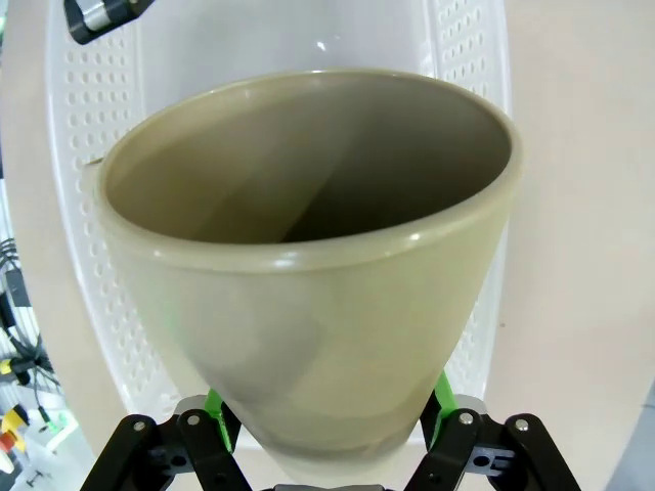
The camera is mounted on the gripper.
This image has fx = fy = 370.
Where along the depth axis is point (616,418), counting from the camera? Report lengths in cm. approx. 25.3 centimeters
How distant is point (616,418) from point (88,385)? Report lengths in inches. approx. 20.2 inches
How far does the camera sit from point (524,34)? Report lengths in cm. approx. 18.2 centimeters
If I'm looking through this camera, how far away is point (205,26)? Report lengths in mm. approx. 200 millimeters
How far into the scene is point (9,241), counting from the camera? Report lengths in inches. approx. 16.0 inches
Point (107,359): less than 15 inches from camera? yes
